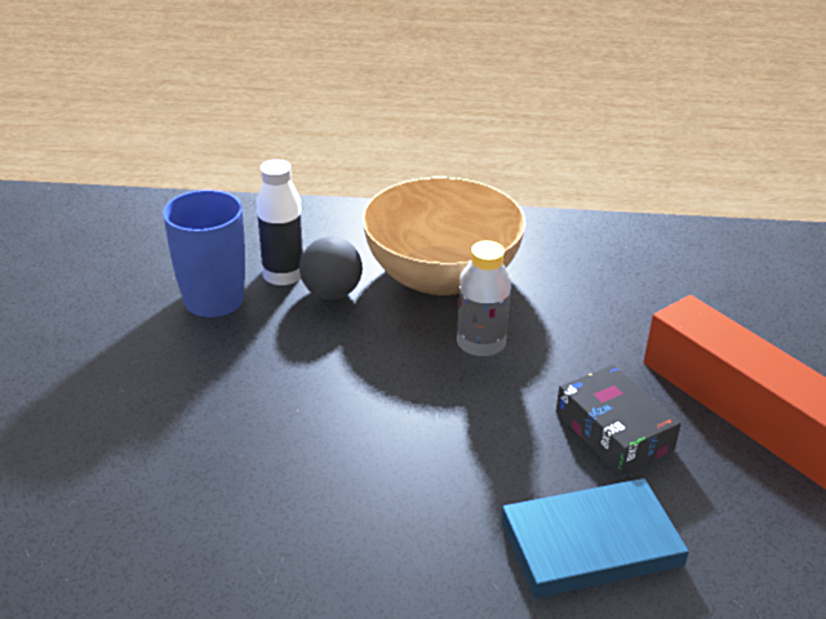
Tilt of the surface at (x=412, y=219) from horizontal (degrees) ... 54
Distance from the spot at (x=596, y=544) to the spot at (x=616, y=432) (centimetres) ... 11.7
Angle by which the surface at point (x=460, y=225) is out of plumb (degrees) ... 41
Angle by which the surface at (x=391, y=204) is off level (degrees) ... 76
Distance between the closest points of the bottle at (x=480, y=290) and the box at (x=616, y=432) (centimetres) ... 9.8
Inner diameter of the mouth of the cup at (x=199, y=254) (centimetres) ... 7.3
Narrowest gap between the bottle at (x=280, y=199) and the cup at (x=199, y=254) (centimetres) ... 2.4
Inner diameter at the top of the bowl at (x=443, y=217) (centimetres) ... 16.9
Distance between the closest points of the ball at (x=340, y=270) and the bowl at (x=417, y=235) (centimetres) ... 1.1
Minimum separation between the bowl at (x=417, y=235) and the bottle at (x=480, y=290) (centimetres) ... 1.0
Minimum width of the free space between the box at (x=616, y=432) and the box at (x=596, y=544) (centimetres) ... 2.3
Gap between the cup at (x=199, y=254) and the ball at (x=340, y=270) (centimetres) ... 5.6
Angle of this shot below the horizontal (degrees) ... 37
